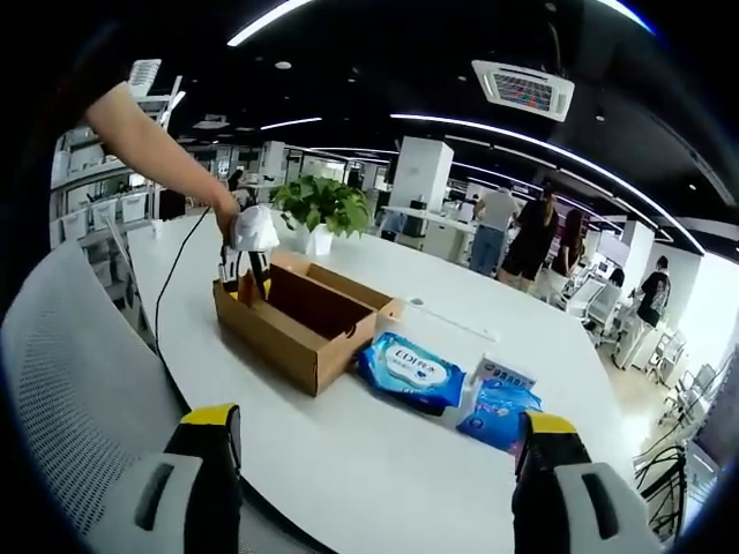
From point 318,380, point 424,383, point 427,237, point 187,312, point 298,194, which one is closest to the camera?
point 318,380

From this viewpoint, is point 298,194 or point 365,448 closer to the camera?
point 365,448

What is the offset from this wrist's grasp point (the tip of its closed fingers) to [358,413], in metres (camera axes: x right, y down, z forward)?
(-0.039, 0.112, 0.193)

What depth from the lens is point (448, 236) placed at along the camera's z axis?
321.1 centimetres

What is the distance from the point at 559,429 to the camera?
0.069m

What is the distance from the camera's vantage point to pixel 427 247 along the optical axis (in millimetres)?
3413

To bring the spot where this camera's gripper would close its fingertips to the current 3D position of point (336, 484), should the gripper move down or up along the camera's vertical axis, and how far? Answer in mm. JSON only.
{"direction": "down", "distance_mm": 159}

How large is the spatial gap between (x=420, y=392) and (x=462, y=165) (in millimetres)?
6449

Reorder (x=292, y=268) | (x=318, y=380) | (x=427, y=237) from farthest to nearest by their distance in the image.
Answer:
1. (x=427, y=237)
2. (x=292, y=268)
3. (x=318, y=380)

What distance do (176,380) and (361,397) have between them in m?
0.304

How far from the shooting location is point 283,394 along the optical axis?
32.1cm

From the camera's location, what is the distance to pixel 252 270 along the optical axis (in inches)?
17.05

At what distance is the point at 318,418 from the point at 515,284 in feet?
8.887

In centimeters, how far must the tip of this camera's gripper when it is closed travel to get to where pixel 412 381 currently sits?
24.2

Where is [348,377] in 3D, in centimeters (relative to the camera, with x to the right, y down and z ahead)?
(-4.9, 13.3, 38.2)

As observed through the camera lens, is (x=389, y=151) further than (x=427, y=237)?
Yes

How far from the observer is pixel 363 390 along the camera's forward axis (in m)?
0.363

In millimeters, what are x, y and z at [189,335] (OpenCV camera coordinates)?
(-362, 74, 364)

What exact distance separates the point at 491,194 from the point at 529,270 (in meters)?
0.990

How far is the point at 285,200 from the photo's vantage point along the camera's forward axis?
0.754 m

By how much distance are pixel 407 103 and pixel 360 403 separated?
4536 millimetres

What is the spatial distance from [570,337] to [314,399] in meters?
0.884

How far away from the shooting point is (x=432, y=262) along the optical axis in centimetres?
113.6

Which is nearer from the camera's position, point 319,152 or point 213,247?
point 213,247

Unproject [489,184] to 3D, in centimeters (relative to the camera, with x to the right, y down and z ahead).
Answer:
(280.1, -285.6, 522.5)

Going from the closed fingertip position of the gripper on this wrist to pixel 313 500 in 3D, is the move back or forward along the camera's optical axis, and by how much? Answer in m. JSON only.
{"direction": "forward", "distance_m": 0.063}

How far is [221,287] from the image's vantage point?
0.384m
